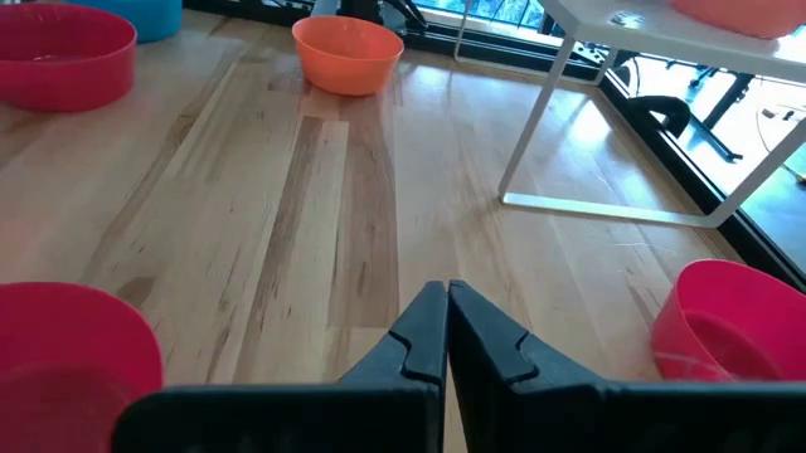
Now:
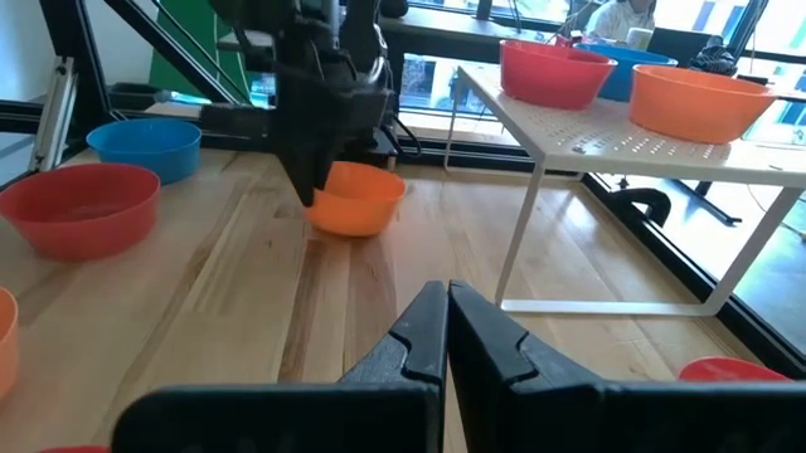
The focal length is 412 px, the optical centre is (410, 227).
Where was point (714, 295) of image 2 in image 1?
[720, 208]
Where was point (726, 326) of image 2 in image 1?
[725, 238]
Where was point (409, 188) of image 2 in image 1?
[415, 72]
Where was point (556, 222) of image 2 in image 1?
[567, 124]
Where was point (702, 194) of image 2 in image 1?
[709, 127]
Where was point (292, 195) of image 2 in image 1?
[287, 66]
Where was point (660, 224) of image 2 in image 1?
[676, 135]
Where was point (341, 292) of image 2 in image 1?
[337, 170]
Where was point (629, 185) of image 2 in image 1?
[649, 92]
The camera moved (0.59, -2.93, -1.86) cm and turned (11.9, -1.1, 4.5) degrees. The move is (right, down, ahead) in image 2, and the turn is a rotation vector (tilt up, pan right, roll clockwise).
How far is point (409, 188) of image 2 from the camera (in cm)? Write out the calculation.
In image 1: (415, 72)
Lens distortion: small
Corrected for the turn = (415, 72) rotated by (-11.9, 1.1, -4.5) degrees = (414, 164)
Disparity in y = 164 − 188 = -24 px
Pixels from centre = 164 − 227 = -63 px
Depth = (focal length × move down − pixels from centre × move ahead) / disparity = (412 × (-2.93) − (-63) × (-1.86)) / (-24) = (-1207.16 − 117.18) / (-24) = -1324.34 / (-24) = 55.2 cm
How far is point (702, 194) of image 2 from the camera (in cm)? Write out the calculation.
In image 1: (709, 127)
Lens distortion: small
Corrected for the turn = (709, 127) rotated by (-11.9, 1.1, -4.5) degrees = (706, 191)
Disparity in x = 706 − 702 = 4 px, too small to triangulate
Estimated depth ≈ 274.1 cm
